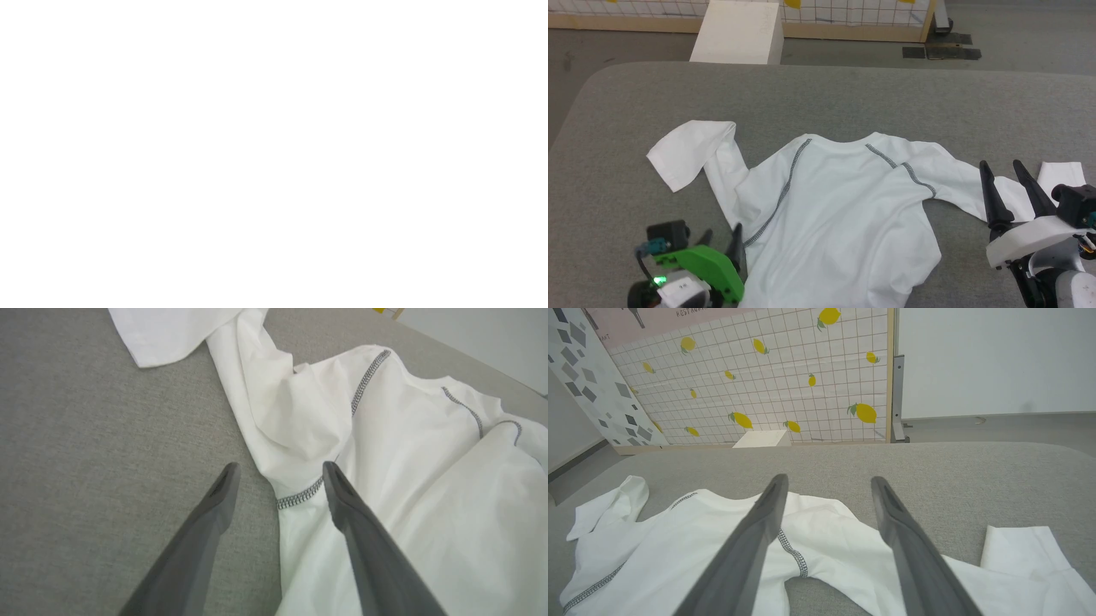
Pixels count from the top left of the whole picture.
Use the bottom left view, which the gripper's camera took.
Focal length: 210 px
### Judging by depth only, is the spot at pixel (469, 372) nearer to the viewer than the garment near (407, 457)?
No.

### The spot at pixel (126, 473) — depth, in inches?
About 5 in.

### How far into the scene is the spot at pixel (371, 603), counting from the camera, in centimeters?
About 5 cm.

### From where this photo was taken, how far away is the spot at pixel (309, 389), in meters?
About 0.15 m.

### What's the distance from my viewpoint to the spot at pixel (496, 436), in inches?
About 8 in.

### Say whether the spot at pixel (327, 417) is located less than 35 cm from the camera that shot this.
Yes.

